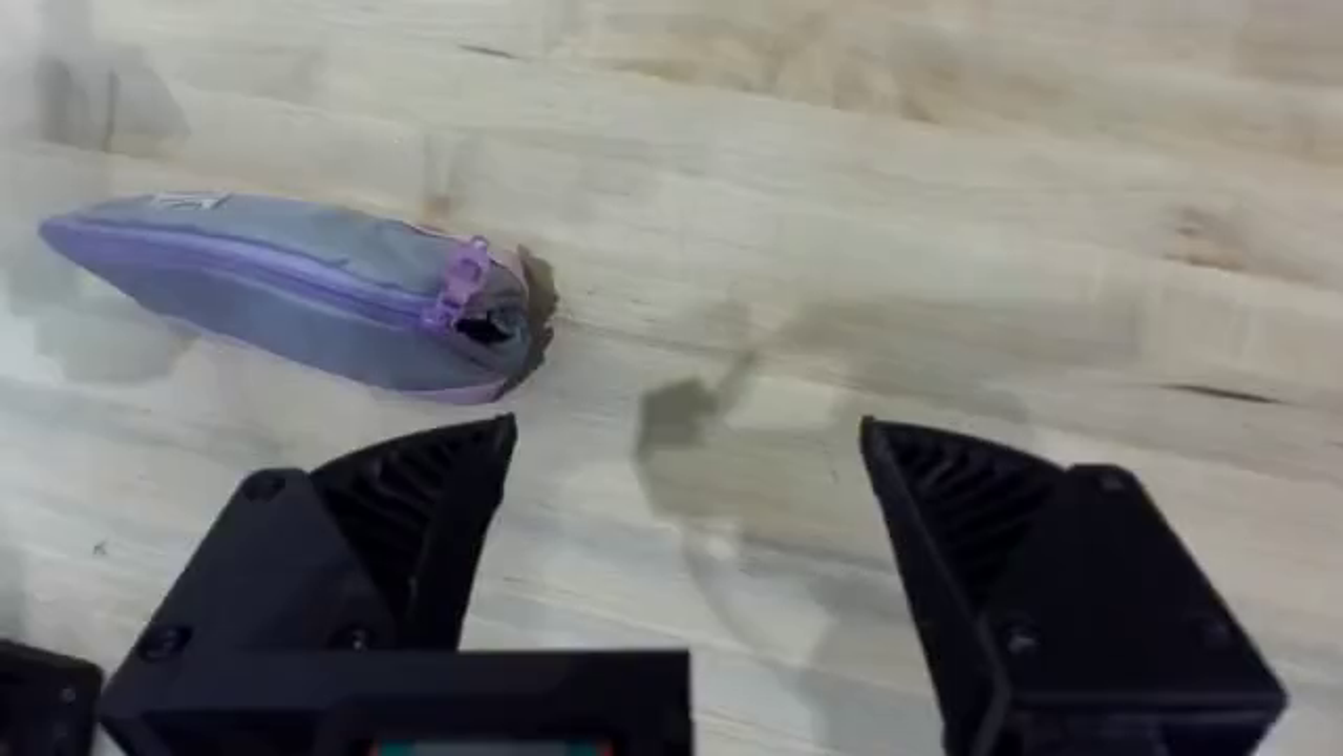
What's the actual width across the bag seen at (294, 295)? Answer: Around 7.3cm, I'd say.
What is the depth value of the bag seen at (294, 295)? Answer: Somewhere near 32.8cm.
